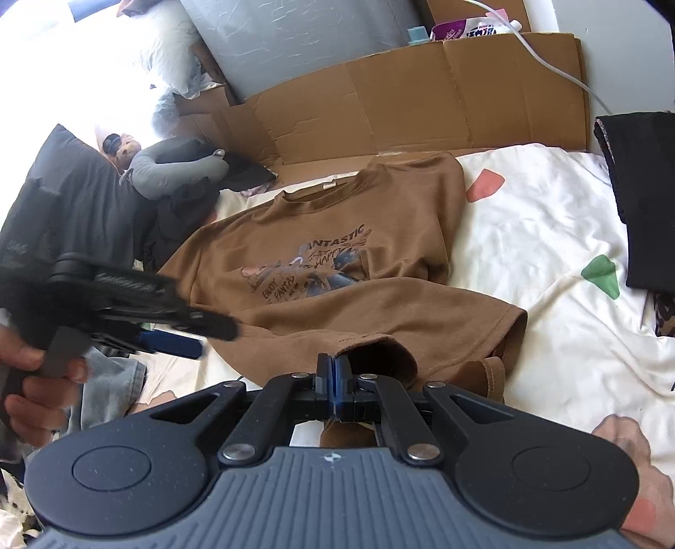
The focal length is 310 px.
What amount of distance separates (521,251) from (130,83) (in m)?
1.055

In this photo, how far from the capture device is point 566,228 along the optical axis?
0.989 feet

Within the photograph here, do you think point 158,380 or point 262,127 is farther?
point 262,127

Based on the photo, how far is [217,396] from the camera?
0.080 m

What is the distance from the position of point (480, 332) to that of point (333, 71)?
1.858 ft

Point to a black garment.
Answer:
[641,203]

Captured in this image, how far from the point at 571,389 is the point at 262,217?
562 millimetres

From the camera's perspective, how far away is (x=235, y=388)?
0.084 m

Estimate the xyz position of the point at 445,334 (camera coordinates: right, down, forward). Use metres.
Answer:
(0.101, 0.047, 0.265)

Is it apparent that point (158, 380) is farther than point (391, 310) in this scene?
Yes

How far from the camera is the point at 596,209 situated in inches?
11.51

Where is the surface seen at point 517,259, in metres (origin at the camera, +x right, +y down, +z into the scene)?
(0.211, -0.026, 0.313)

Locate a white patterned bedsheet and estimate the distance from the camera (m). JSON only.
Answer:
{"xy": [549, 237], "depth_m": 0.308}

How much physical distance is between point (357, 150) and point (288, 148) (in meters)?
0.208

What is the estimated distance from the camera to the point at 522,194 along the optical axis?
0.366m

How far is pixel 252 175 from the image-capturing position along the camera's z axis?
0.754 metres

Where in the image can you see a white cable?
(561, 72)

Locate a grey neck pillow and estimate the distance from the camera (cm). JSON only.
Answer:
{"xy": [177, 165], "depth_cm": 65.7}

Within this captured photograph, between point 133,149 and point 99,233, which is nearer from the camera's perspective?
point 99,233

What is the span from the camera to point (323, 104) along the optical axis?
2.013 feet

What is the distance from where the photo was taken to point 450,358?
0.245 m
